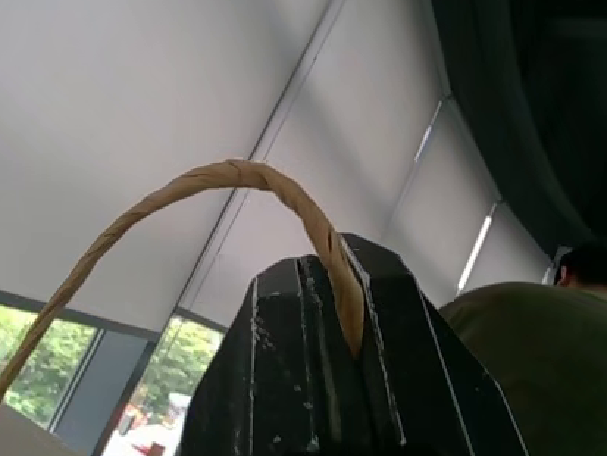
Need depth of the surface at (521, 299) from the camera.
0.98 m.
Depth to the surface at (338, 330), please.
0.07 m.
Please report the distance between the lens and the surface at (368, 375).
0.06 m.
